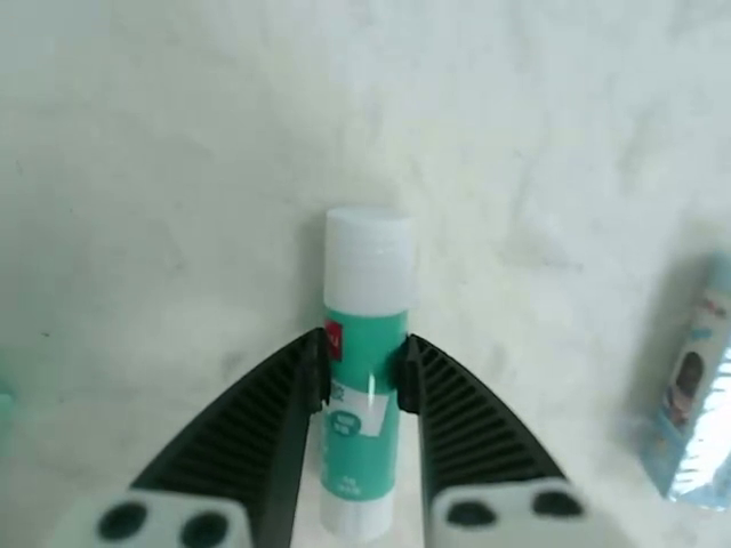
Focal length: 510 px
The actual distance between the blue packet at (693, 387) and the glue stick at (367, 281) is close to 92 mm.
The actual distance between the spot at (101, 236) and the spot at (497, 182) is close to 102 mm.
The actual distance between the spot at (465, 490) and the spot at (213, 521) is close to 38 mm.
The actual distance between the spot at (676, 319) and the spot at (308, 532) is close to 129 mm.
